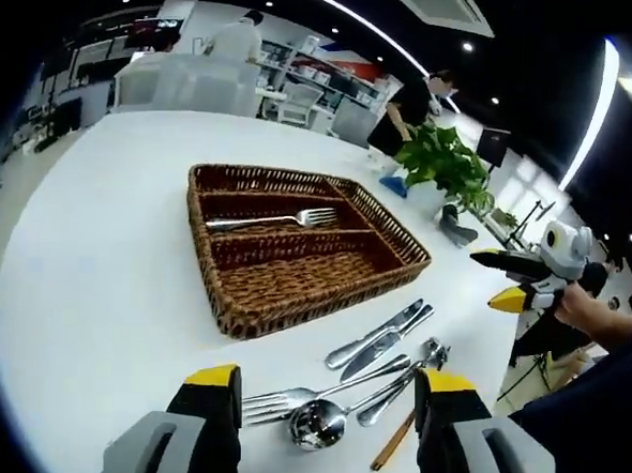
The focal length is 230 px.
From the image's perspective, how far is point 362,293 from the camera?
0.26 meters

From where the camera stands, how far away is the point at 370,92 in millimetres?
4435

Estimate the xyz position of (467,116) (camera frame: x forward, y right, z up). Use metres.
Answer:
(3.910, 3.480, 2.995)

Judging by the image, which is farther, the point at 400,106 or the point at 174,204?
the point at 400,106

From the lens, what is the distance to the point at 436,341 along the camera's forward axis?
0.889ft

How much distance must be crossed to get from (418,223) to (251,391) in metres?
0.64

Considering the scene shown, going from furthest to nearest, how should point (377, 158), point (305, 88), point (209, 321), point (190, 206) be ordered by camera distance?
1. point (305, 88)
2. point (377, 158)
3. point (190, 206)
4. point (209, 321)

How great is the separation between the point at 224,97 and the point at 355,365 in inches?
41.07

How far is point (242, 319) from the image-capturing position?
16.0 centimetres

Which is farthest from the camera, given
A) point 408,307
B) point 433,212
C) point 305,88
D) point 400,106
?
point 305,88

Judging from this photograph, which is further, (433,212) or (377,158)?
(377,158)

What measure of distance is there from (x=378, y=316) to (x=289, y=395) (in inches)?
6.36

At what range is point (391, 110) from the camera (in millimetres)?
1302

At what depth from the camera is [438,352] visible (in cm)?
25.2

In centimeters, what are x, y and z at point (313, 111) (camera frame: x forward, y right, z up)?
(257.7, -5.6, 159.9)

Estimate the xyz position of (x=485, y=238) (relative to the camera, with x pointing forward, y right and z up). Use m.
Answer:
(1.106, 1.038, 0.018)

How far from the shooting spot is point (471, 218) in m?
1.33

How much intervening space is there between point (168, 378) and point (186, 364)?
2.2 centimetres

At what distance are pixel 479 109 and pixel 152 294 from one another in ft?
18.97

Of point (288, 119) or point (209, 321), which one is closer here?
point (209, 321)

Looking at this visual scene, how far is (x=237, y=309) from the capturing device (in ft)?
0.50

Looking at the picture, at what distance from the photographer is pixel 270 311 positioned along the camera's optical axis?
167mm

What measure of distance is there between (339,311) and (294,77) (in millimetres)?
4844
